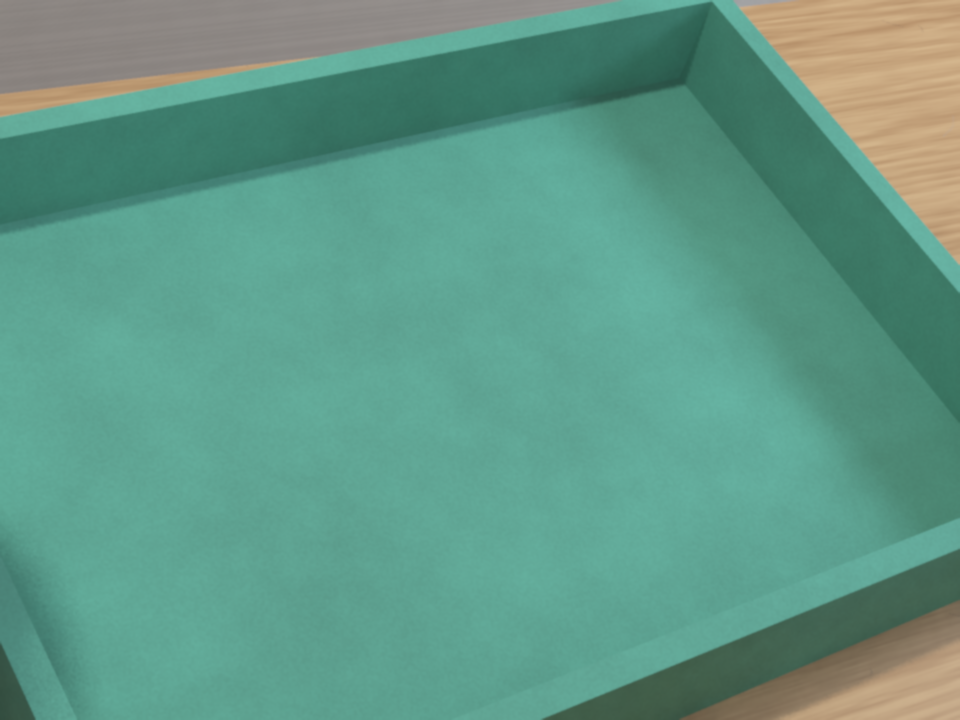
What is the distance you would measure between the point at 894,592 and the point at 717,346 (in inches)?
3.49

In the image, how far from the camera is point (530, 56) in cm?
50.0

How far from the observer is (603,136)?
51.9 cm

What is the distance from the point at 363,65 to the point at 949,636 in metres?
0.198

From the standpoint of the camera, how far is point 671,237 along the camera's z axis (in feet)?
1.639

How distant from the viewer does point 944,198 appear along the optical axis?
0.543 m

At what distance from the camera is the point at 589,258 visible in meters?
0.487

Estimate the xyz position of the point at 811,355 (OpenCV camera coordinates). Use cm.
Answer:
(8.5, -0.1, 48.4)

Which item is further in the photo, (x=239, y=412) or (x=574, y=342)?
(x=574, y=342)

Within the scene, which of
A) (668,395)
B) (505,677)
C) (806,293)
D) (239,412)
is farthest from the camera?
(806,293)

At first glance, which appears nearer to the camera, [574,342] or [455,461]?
[455,461]

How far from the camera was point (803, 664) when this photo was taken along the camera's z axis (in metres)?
0.422

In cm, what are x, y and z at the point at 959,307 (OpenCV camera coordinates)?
(12.0, -1.3, 47.1)

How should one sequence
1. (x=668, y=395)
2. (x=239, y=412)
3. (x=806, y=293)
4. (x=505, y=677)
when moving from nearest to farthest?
1. (x=505, y=677)
2. (x=239, y=412)
3. (x=668, y=395)
4. (x=806, y=293)

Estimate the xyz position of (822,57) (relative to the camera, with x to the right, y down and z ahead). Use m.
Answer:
(0.104, -0.092, 0.573)

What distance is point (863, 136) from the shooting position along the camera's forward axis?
55.2 centimetres

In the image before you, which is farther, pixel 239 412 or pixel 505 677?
pixel 239 412

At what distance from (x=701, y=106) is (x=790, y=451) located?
0.123 m

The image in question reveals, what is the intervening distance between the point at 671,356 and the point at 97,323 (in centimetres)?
14.1

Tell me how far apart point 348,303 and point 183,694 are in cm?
11.6

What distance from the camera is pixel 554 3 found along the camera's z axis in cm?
75.8

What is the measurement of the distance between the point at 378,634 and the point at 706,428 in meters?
0.106

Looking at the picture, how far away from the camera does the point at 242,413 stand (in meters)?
0.426
